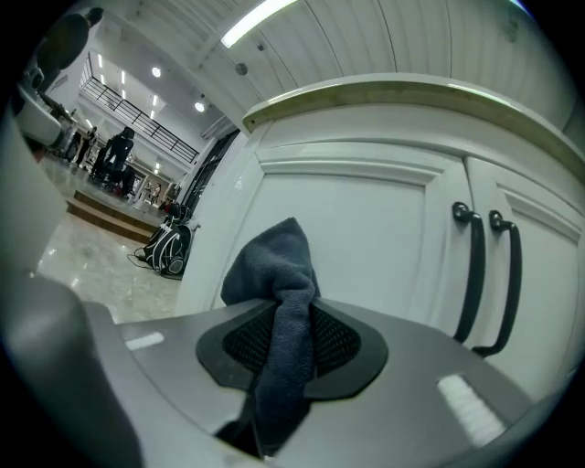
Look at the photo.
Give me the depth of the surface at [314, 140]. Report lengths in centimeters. 15.7 cm
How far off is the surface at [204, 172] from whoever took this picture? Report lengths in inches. 176.4 in
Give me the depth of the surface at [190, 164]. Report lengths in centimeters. 484.3 cm
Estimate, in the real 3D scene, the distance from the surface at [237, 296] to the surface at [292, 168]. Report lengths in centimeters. 14.9 cm
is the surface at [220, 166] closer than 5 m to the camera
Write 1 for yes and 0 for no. 1
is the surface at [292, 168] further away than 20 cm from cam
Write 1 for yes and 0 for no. 0
